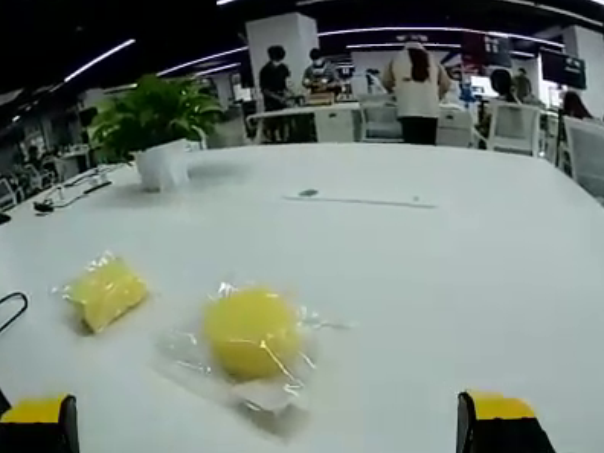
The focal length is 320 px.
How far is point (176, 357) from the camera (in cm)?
28.4
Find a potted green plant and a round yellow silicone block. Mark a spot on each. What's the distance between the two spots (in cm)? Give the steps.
Potted green plant: pixel (145, 125), depth ≈ 73.9 cm
Round yellow silicone block: pixel (250, 325), depth ≈ 25.3 cm
Gap across the image ≈ 50.0 cm
Depth gap = 73.9 - 25.3 = 48.6 cm
Total distance = √(gap across the image² + depth gap²) = √(50.0² + 48.6²) = 69.7 cm
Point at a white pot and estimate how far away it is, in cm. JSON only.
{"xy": [162, 165], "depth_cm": 80.8}
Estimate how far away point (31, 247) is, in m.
0.652
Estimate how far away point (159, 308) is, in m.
0.359
